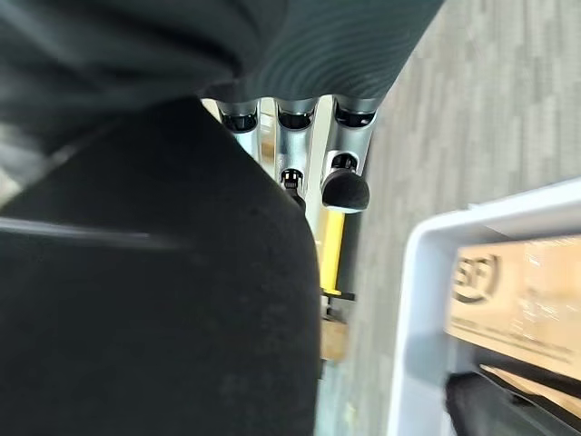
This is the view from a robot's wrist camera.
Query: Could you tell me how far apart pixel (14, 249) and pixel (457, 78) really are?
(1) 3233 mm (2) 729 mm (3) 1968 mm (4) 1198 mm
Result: 4
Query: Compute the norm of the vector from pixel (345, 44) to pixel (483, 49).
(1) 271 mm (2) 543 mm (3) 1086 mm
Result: 3
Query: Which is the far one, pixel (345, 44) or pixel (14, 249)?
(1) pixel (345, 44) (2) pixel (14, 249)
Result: 1
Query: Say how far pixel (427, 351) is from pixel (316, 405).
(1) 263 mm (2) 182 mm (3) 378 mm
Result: 3
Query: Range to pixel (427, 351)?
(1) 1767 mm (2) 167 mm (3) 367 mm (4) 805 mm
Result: 3
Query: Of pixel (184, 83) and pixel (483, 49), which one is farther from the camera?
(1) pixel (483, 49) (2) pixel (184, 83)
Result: 1
